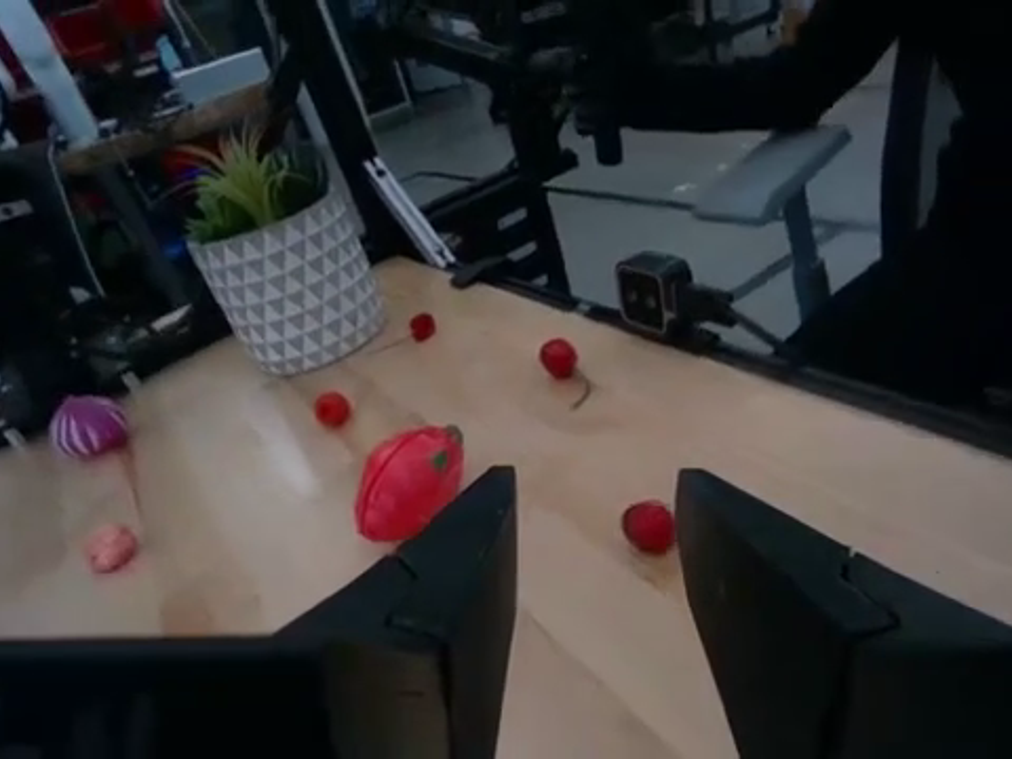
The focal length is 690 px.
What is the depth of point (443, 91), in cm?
596.4
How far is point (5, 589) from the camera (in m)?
0.435
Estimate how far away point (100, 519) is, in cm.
47.4
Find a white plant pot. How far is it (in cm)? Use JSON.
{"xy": [289, 281], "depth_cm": 54.8}
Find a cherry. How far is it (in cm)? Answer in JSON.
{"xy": [646, 519], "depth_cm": 30.9}
